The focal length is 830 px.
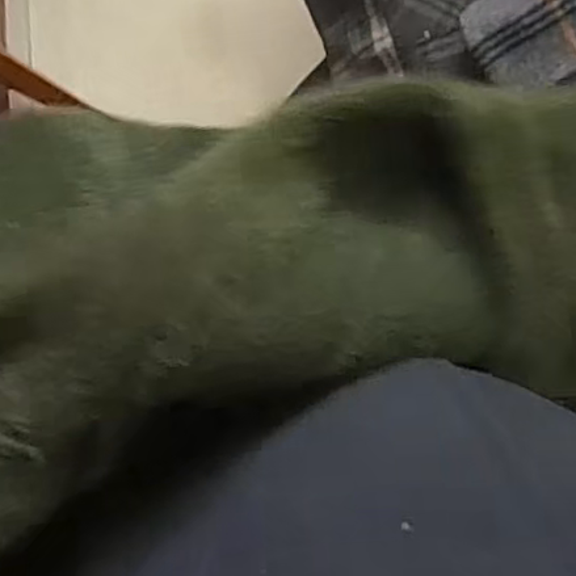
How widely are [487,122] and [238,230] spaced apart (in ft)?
0.372

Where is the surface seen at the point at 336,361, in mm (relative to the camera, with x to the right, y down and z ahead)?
(16, 23, 275)

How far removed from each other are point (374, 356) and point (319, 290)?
0.034 m

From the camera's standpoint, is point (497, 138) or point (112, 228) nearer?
point (112, 228)

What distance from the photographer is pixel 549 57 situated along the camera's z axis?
2.021 feet

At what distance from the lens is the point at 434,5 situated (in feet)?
2.253

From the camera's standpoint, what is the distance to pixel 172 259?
0.235 m

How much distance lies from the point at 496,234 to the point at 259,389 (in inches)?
5.24

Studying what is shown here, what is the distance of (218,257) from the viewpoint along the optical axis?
0.809 ft

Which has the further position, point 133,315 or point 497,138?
point 497,138

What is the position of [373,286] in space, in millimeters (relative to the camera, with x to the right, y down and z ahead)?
(30, -1, 292)

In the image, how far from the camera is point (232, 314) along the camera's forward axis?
9.65 inches

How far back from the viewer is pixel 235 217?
10.23 inches

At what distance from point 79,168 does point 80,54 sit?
4.259 ft

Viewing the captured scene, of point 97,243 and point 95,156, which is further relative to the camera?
point 95,156

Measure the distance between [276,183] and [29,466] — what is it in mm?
130

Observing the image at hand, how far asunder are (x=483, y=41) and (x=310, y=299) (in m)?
0.432

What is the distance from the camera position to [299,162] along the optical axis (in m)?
0.306

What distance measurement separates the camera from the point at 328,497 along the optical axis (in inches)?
9.53

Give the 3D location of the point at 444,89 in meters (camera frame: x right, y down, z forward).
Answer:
(0.058, -0.074, 0.303)

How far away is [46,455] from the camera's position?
20.7cm
